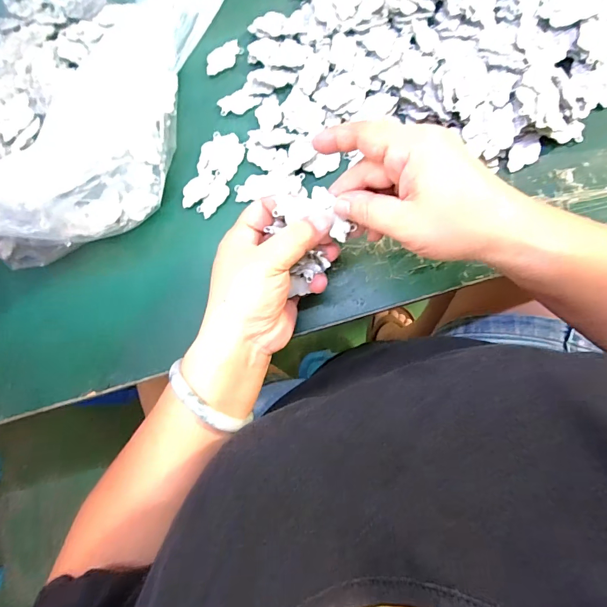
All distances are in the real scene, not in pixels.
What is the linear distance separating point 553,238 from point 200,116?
0.30 m

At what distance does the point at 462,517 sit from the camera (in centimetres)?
14.5

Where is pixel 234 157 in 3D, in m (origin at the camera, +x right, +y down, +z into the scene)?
(-0.061, -0.129, 0.343)

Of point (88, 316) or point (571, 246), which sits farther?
point (88, 316)

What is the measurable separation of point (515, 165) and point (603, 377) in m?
0.19

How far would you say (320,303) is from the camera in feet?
1.04

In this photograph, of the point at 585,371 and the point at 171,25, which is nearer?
the point at 585,371

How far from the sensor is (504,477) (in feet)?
0.49

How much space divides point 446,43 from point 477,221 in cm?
20.4

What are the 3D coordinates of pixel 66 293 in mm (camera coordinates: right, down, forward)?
(-220, -10, 359)

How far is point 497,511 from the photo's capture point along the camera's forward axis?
0.469ft

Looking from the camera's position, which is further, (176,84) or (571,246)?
(176,84)

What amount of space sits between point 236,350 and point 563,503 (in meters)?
0.18

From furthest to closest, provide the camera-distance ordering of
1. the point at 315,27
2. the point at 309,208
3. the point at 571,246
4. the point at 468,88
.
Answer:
the point at 315,27 → the point at 468,88 → the point at 309,208 → the point at 571,246

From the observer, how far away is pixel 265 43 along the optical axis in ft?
1.14

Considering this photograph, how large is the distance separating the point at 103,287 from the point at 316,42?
289 mm

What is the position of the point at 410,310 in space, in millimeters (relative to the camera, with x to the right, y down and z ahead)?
(234, 15, 845)

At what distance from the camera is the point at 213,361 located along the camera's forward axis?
0.25 m

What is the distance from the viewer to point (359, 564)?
5.70 inches

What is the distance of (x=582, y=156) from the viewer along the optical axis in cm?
30.3

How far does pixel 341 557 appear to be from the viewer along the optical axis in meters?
0.15

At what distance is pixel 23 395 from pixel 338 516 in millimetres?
330

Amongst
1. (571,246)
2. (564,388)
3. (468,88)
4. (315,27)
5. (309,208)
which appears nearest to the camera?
(564,388)
